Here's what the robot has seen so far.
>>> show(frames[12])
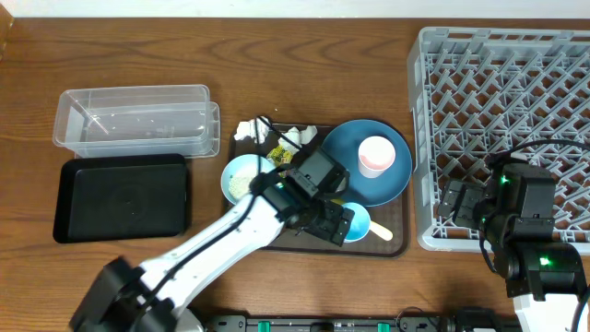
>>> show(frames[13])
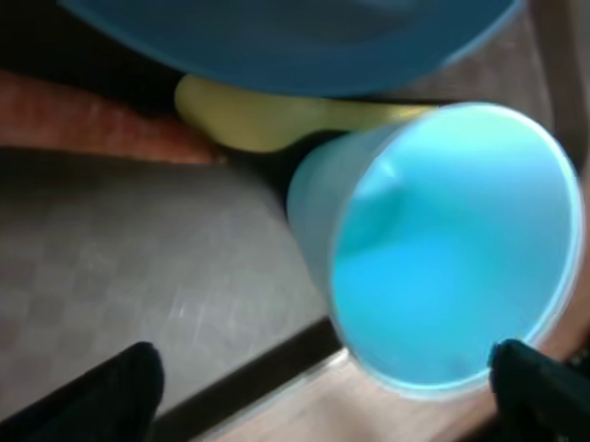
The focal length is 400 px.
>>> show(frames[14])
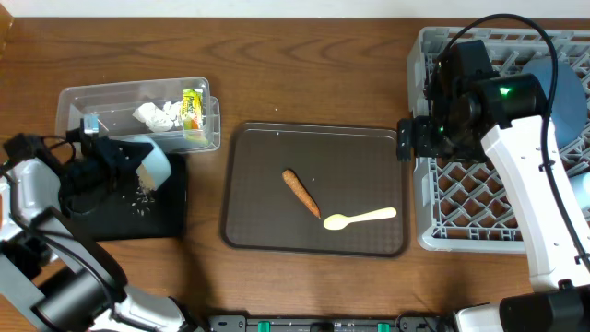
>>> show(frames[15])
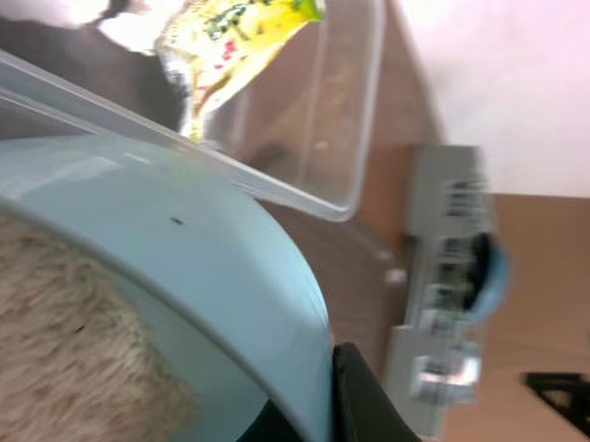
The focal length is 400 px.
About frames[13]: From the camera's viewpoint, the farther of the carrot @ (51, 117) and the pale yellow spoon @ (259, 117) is the pale yellow spoon.
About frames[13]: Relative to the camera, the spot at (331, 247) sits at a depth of 9cm.
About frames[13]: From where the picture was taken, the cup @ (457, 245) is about 14cm away.
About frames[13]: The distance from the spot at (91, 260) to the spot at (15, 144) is 5cm.
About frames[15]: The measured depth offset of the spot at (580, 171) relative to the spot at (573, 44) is 35cm.
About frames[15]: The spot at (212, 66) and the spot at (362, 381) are 18cm apart.
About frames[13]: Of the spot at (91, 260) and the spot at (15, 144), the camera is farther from the spot at (91, 260).
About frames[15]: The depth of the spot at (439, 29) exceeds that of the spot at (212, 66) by 34cm.
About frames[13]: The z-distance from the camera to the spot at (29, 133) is 13cm.
